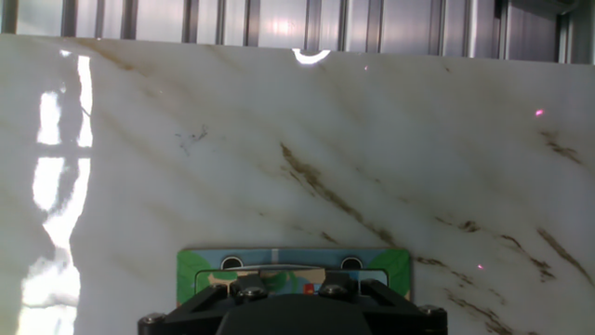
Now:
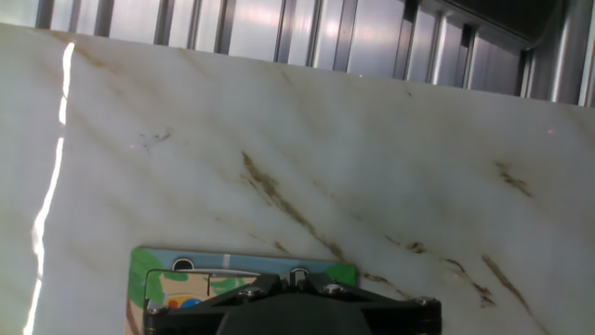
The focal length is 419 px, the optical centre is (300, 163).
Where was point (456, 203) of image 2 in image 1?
[505, 177]
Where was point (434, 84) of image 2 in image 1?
[471, 57]
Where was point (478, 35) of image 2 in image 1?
[511, 4]
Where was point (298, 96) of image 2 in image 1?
[333, 81]
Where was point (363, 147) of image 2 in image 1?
[404, 128]
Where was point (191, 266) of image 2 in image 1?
[239, 264]
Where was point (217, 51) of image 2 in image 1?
[246, 44]
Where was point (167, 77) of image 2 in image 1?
[198, 74]
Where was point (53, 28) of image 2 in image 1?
[78, 35]
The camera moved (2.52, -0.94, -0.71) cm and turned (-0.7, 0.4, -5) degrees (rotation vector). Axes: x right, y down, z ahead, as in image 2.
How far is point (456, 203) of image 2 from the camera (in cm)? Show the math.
Same point in image 1: (505, 177)
Lens distortion: small
Corrected for the turn = (505, 177) rotated by (0.7, -0.4, 5) degrees = (500, 189)
Disparity in x = 500 - 456 = 44 px
Pixels from centre = 500 - 300 = 200 px
Depth = (focal length * move right - pixels from centre * move ahead) / disparity = (419 * 2.52 - 200 * (-0.71)) / 44 = (1055.88 - (-142)) / 44 = 1197.88 / 44 = 27.2 cm
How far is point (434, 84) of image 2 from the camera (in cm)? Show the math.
Same point in image 1: (471, 57)
Lens distortion: small
Corrected for the turn = (471, 57) rotated by (0.7, -0.4, 5) degrees = (477, 67)
Disparity in x = 477 - 434 = 43 px
Pixels from centre = 477 - 300 = 177 px
Depth = (focal length * move right - pixels from centre * move ahead) / disparity = (419 * 2.52 - 177 * (-0.71)) / 43 = (1055.88 - (-125.67)) / 43 = 1181.55 / 43 = 27.5 cm
